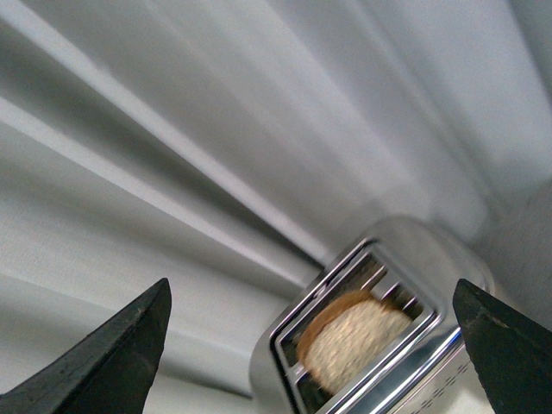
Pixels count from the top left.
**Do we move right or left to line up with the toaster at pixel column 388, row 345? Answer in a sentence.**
To line up with the toaster at pixel column 388, row 345, the gripper must shift right.

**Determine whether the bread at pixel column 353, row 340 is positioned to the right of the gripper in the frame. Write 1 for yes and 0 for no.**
1

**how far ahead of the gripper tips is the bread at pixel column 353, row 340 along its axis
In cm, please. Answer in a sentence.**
Projected onto the approach axis, the distance from the fingertips to the bread at pixel column 353, row 340 comes to 12.9 centimeters.

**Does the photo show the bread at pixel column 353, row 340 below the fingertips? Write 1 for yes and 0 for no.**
1.

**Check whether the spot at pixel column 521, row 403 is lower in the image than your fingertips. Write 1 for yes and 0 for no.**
1.

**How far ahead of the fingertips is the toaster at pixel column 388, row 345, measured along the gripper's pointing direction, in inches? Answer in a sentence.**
Looking down the gripper's axis, the fingertips are behind the toaster at pixel column 388, row 345 by 4.6 inches.

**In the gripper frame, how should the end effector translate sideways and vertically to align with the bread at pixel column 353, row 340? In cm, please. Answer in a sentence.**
To line the gripper up with the bread at pixel column 353, row 340 in its own frame, it should move 5.9 centimeters to the right and 18.1 centimeters down.

